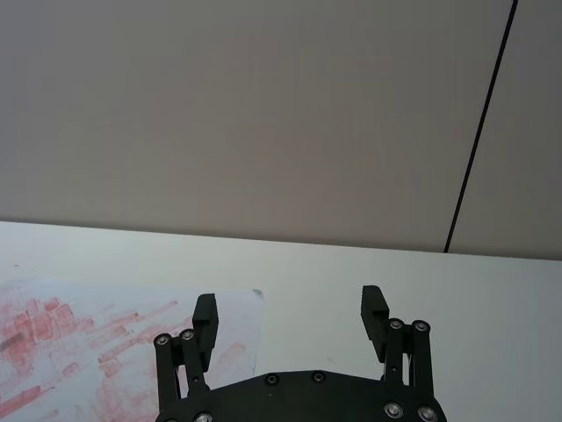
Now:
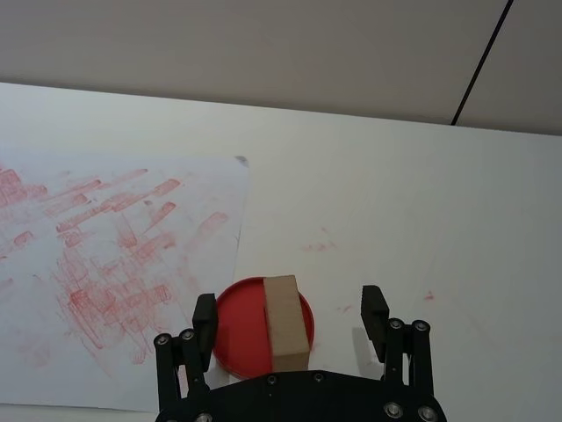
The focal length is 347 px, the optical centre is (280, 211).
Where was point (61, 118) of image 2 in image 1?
[109, 256]
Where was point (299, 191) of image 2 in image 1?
[307, 320]
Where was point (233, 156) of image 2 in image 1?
[250, 289]
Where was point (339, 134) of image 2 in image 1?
[343, 265]
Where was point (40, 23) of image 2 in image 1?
[103, 183]
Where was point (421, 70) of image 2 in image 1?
[408, 209]
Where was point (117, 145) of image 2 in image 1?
[153, 280]
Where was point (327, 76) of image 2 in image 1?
[330, 215]
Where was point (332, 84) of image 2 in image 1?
[335, 222]
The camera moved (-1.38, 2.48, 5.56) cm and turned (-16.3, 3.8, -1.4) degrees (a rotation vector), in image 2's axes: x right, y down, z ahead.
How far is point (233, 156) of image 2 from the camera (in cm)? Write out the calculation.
Same point in image 1: (250, 289)
Lens distortion: small
Corrected for the turn = (250, 289) rotated by (16.3, -3.8, 1.4) degrees = (227, 188)
Disparity in y = 188 - 156 = 32 px
Pixels from centre = 188 - 211 = -23 px
Depth = (focal length × move down - pixels from centre × move ahead) / disparity = (347 × 2.48 - (-23) × 5.56) / 32 = (860.56 - (-127.88)) / 32 = 988.44 / 32 = 30.9 cm
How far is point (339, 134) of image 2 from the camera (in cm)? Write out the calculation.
Same point in image 1: (343, 265)
Lens distortion: small
Corrected for the turn = (343, 265) rotated by (16.3, -3.8, 1.4) degrees = (319, 167)
Disparity in y = 167 - 134 = 33 px
Pixels from centre = 167 - 211 = -44 px
Depth = (focal length × move down - pixels from centre × move ahead) / disparity = (347 × 2.48 - (-44) × 5.56) / 33 = (860.56 - (-244.64)) / 33 = 1105.2 / 33 = 33.5 cm
